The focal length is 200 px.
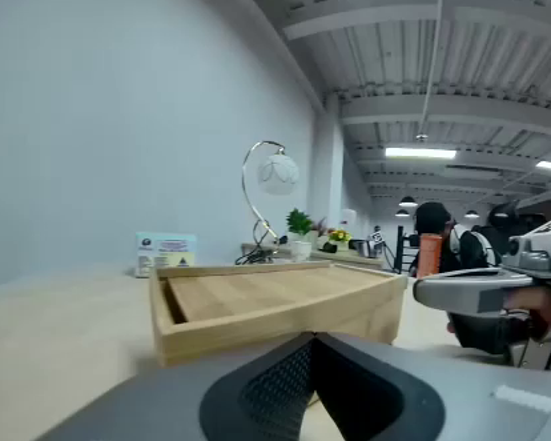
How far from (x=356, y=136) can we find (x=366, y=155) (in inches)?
22.01

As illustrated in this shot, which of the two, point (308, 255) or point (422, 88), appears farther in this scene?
point (422, 88)

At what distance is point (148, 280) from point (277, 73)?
7.215 ft

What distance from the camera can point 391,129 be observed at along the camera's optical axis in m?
3.40

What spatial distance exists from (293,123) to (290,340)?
247.5 cm

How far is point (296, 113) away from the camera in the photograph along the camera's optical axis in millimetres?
2285

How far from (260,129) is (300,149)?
85.3 cm

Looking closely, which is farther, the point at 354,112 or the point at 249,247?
the point at 354,112

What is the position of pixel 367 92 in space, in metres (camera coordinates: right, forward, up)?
(1.416, 2.775, 2.120)

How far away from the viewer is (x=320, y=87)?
8.592ft

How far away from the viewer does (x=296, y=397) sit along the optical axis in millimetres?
79

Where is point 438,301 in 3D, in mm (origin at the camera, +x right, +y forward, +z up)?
(138, 128, -68)

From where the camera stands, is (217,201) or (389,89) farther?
(389,89)

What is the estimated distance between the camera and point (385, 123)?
326.4cm

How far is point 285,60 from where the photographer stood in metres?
1.92

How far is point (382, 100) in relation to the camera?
272.5 cm

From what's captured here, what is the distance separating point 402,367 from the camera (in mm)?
55

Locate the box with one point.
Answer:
(277, 300)
